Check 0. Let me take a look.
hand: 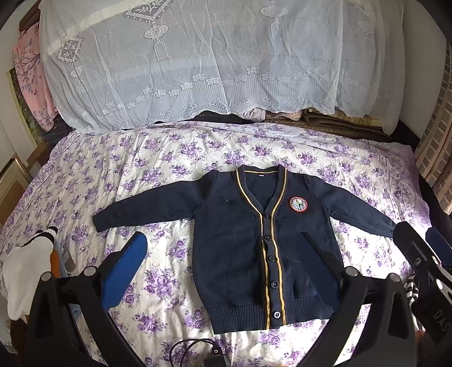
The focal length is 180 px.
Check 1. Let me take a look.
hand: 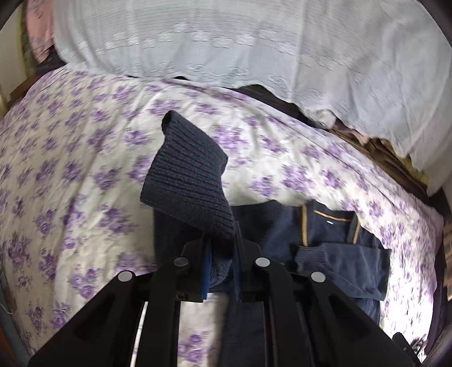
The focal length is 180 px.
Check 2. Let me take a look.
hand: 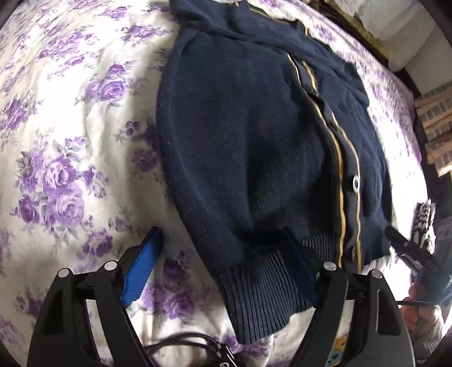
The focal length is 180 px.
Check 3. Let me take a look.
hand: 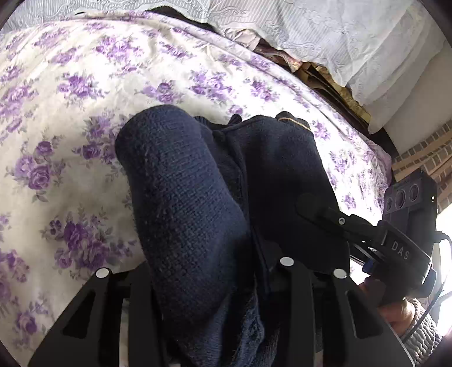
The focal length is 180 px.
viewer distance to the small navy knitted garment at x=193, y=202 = 68 millimetres.
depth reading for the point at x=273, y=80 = 297 millimetres.
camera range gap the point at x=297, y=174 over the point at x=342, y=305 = 92 millimetres.
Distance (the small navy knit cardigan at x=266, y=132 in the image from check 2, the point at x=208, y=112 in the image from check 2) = 45 millimetres.
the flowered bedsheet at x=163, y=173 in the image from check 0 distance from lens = 542 millimetres.
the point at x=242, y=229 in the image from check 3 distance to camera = 92 millimetres.
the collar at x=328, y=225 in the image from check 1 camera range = 301 millimetres.
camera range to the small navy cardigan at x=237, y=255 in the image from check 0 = 364 millimetres.
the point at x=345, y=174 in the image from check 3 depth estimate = 355 millimetres.
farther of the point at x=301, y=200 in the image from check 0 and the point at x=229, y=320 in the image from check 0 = The point at x=301, y=200 in the image from check 0.
